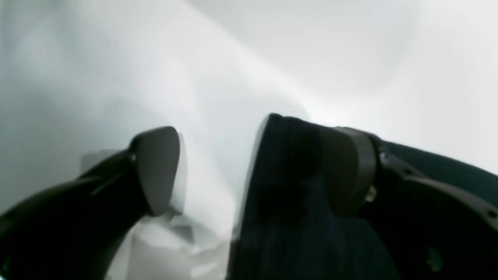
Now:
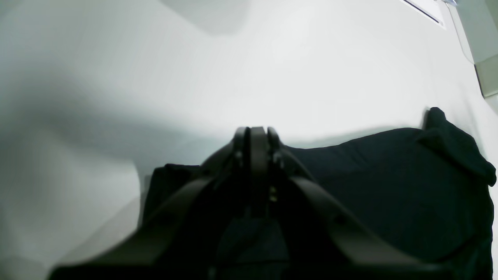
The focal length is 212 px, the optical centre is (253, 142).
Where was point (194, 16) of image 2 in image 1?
[288, 67]
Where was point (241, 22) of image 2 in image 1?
[386, 70]
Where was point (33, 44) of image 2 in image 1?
[17, 155]
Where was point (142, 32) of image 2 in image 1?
[187, 115]
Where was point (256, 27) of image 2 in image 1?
[419, 78]
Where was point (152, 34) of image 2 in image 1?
[204, 118]
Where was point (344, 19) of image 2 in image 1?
out of view
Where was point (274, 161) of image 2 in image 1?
on the gripper
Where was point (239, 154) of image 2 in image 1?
on the gripper
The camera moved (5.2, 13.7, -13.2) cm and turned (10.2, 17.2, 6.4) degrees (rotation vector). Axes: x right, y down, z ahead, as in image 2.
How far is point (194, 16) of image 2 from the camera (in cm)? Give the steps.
In image 1: (288, 67)
Lens distortion: small
With the camera's turn undone = (288, 67) rotated by (-10.2, -17.2, -6.4) degrees = (218, 108)
Disparity in y = 108 - 16 = 92 px
Pixels from centre = 108 - 142 = -34 px
Depth = (focal length · move down - pixels from centre · move ahead) / disparity = (212 · 13.7 - (-34) · (-13.2)) / 92 = (2904.4 - 448.8) / 92 = 2455.6 / 92 = 26.7 cm
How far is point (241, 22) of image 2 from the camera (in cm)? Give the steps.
In image 1: (386, 70)
Lens distortion: small
With the camera's turn undone = (386, 70) rotated by (-10.2, -17.2, -6.4) degrees = (301, 107)
Disparity in y = 107 - 22 = 85 px
Pixels from centre = 107 - 142 = -35 px
Depth = (focal length · move down - pixels from centre · move ahead) / disparity = (212 · 13.7 - (-35) · (-13.2)) / 85 = (2904.4 - 462) / 85 = 2442.4 / 85 = 28.7 cm
